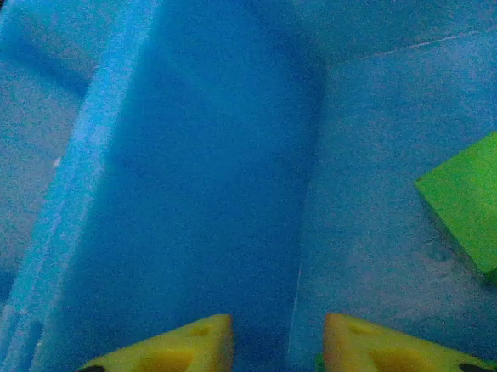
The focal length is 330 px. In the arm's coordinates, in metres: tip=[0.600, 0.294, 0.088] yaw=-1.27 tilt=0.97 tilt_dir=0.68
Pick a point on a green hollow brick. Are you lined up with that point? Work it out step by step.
Green hollow brick: at (484, 193)
Going straight down, the gripper lands at: (347, 337)
Error right in the image ~ 0.060 m
Error up in the image ~ 0.041 m
Image right, in the arm's axes = (cos(yaw), sin(yaw)) = (cos(-1.27), sin(-1.27)) = (0.296, -0.955)
Image up, in the arm's axes = (-sin(yaw), cos(yaw)) = (0.955, 0.296)
Move = error right * image right + error up * image up = 0.060 * (0.296, -0.955) + 0.041 * (0.955, 0.296) = (0.057, -0.045) m
Target = tip + move = (0.600, 0.294) + (0.057, -0.045) = (0.657, 0.249) m
Length of the move = sqrt(0.057**2 + (-0.045)**2) = 0.073 m
Lined up (within 0.02 m)? 0.073 >= 0.02, so no
